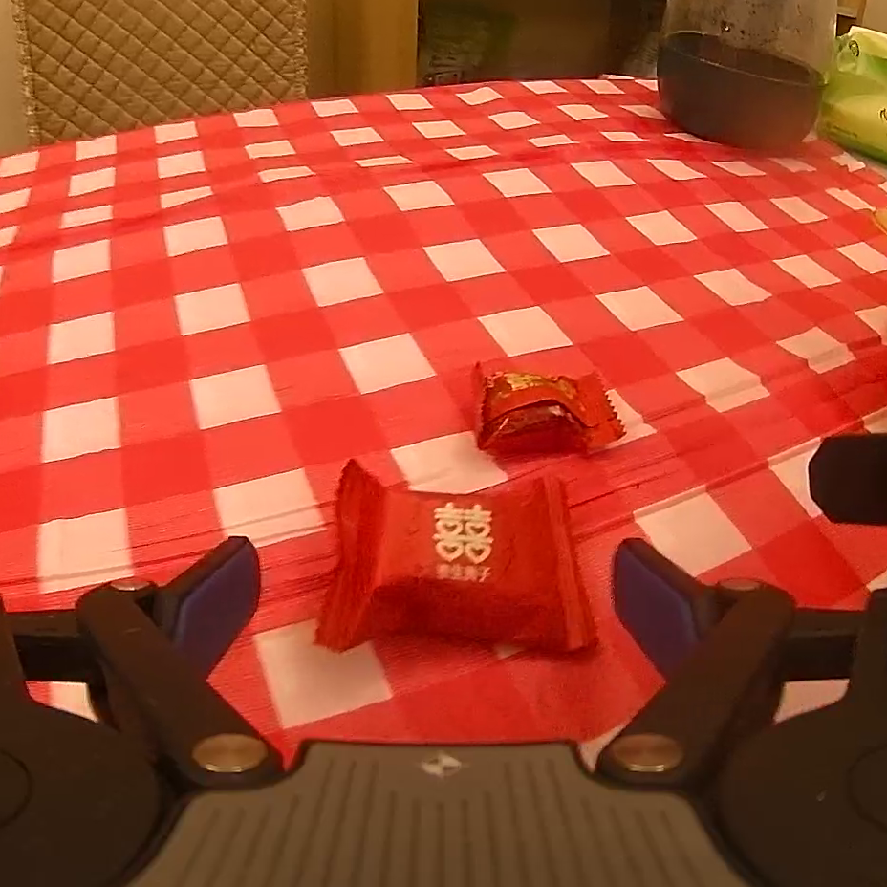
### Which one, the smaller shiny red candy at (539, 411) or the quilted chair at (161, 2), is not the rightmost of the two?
the quilted chair

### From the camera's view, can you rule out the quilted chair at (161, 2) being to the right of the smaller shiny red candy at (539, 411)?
yes

